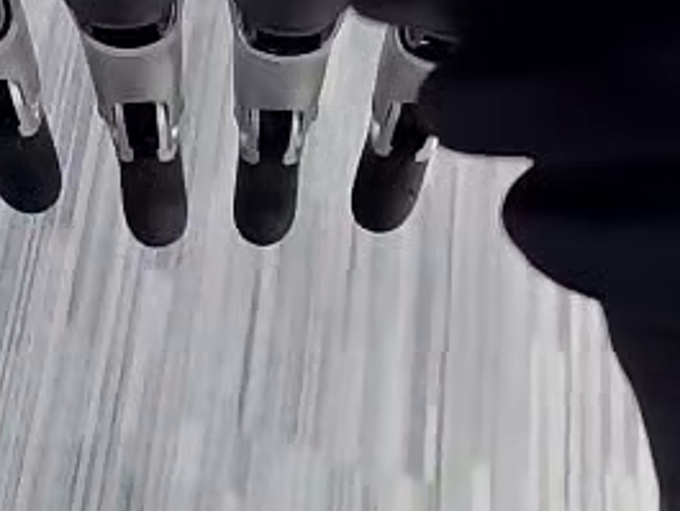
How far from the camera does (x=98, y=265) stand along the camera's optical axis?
67.7cm

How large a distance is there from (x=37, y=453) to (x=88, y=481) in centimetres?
5.0

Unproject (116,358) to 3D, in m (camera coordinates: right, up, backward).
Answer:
(-0.198, -0.091, -0.667)

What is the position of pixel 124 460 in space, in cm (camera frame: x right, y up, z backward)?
(-18.9, -17.8, -64.9)

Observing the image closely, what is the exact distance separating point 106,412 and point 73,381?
39mm

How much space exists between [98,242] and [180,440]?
0.19 meters

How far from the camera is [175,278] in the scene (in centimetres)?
71.8

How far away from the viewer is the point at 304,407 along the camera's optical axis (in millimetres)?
765

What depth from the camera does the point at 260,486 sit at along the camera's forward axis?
2.347ft

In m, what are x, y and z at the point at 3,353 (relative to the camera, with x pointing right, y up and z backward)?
(-0.274, -0.079, -0.610)

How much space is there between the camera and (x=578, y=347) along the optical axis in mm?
1062

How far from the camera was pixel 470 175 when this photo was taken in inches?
39.92

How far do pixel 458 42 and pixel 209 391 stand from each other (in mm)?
622

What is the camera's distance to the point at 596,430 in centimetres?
104.6

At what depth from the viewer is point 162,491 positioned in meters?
0.66

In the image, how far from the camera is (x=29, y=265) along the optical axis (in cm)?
63.9
